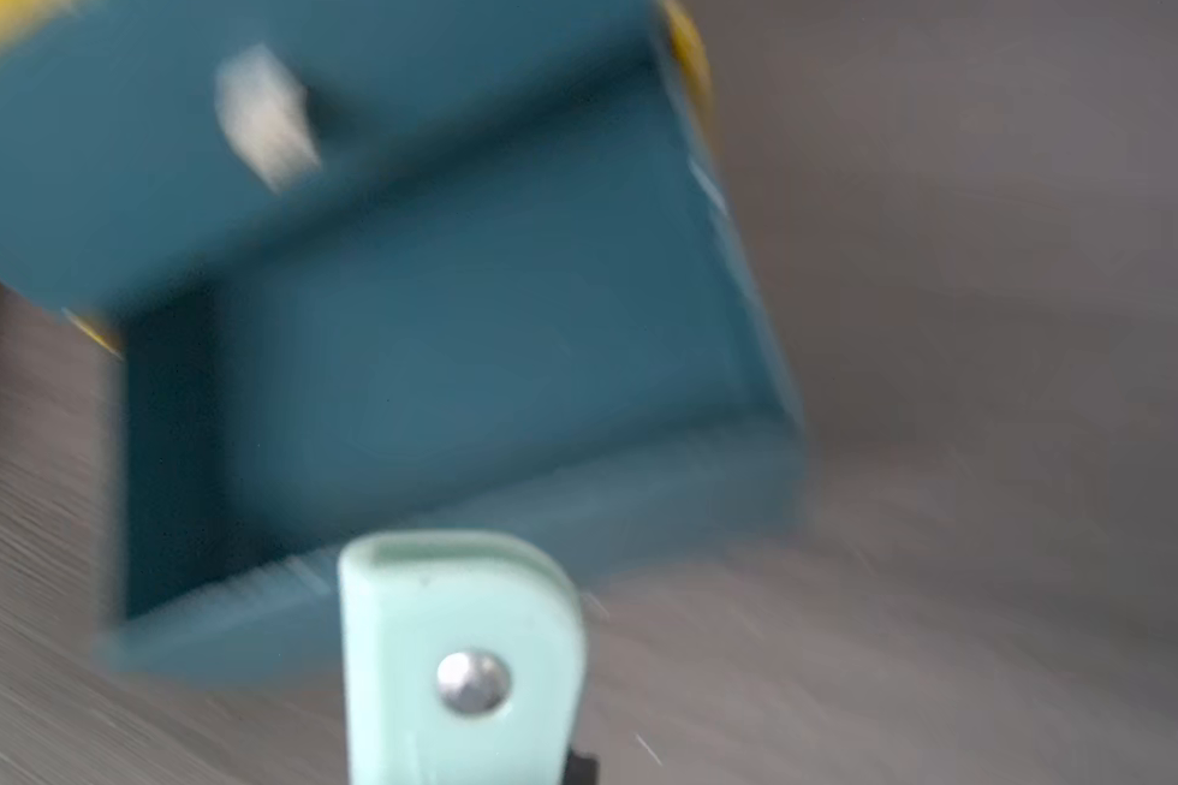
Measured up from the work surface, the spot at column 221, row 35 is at 21.1 cm.
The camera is 30.4 cm above the work surface.
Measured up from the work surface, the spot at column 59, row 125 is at 21.2 cm.
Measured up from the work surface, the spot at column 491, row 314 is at 9.5 cm.
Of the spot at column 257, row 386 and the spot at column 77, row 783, the spot at column 257, row 386 is higher.
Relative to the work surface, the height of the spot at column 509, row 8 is 18.5 cm.
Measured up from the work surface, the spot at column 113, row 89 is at 21.3 cm.
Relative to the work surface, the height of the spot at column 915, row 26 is 0.0 cm.
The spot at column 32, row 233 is 19.5 cm above the work surface.
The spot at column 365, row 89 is 18.5 cm above the work surface.
